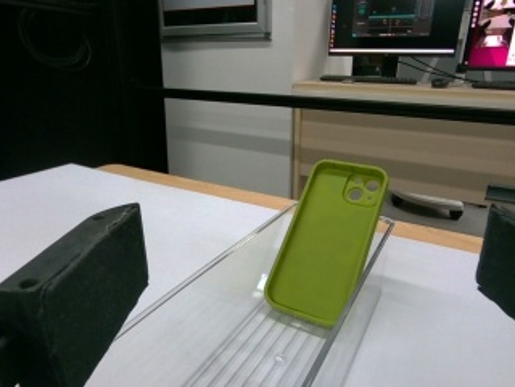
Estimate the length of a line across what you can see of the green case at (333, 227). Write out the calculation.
True size: about 15.2 cm
Endpoints: (297, 317), (359, 165)
Size in pixels = sqrt((359 - 297)^2 + (317 - 165)^2) = 164 px
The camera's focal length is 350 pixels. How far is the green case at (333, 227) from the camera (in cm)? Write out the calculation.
Distance = focal length * true size / size in pixels = 350 * 15.2 / 164 = 32.4 cm
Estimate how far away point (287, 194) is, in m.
1.71
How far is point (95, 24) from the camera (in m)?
1.47
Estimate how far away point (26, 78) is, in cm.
126.8
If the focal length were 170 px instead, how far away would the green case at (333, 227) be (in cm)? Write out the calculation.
Distance = focal length * true size / size in pixels = 170 * 15.2 / 164 = 15.8 cm
